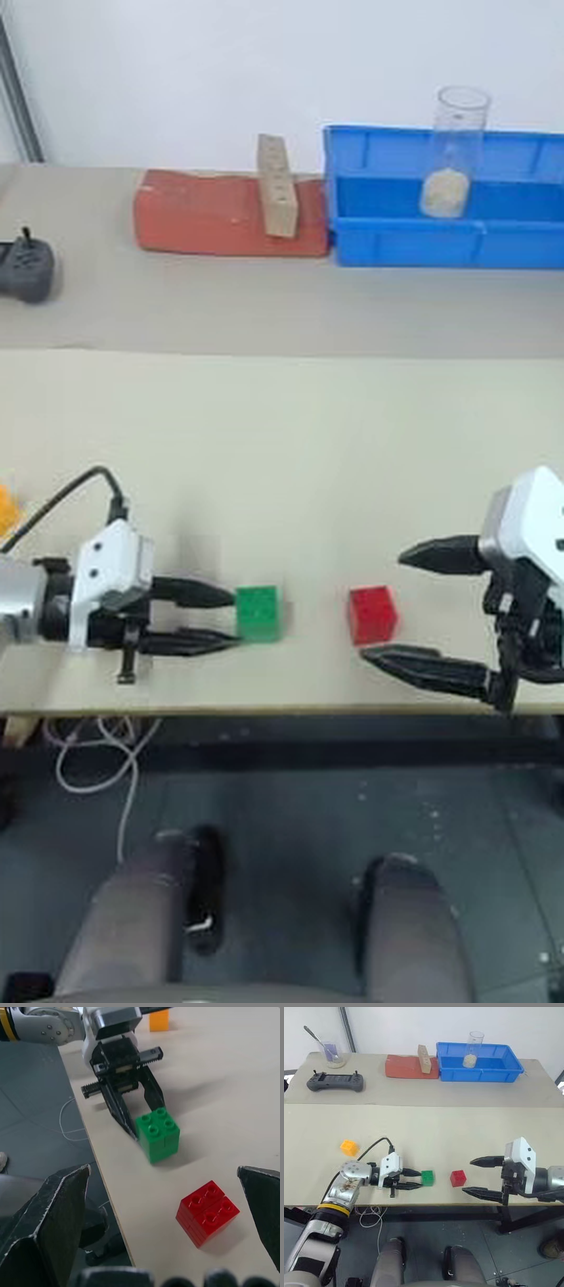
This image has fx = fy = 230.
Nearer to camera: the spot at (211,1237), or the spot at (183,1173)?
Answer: The spot at (211,1237).
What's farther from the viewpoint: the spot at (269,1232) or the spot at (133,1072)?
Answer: The spot at (133,1072).
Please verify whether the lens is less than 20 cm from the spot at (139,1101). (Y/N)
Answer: N.
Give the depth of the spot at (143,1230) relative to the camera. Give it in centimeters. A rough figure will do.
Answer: 18 cm.
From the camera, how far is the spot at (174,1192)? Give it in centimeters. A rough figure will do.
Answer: 20 cm.
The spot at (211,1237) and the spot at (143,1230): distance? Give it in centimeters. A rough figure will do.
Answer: 5 cm.
